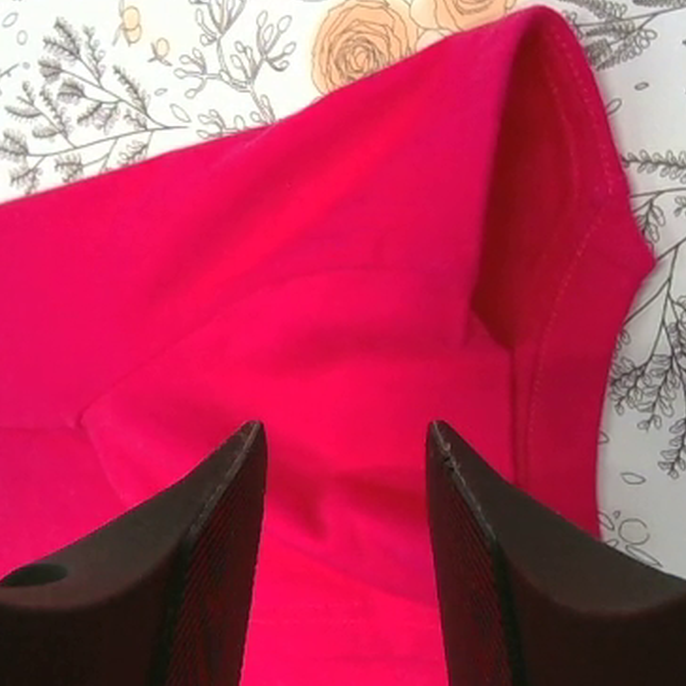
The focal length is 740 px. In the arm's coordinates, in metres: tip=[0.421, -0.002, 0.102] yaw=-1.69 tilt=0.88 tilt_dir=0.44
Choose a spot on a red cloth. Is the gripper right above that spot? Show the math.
Red cloth: at (364, 268)
Going straight down, the gripper lands at: (500, 368)
Offset right in the image ≈ -0.043 m
Offset up in the image ≈ 0.029 m
Image right, in the arm's axes = (cos(yaw), sin(yaw)) = (cos(-1.69), sin(-1.69)) = (-0.119, -0.993)
Image up, in the arm's axes = (-sin(yaw), cos(yaw)) = (0.993, -0.119)
Move = offset right * image right + offset up * image up = -0.043 * (-0.119, -0.993) + 0.029 * (0.993, -0.119) = (0.034, 0.039) m
Target = tip + move = (0.421, -0.002) + (0.034, 0.039) = (0.455, 0.037) m
Length of the move = sqrt(0.034^2 + 0.039^2) = 0.052 m
Lined up (within 0.02 m)? 0.052 >= 0.02, so no
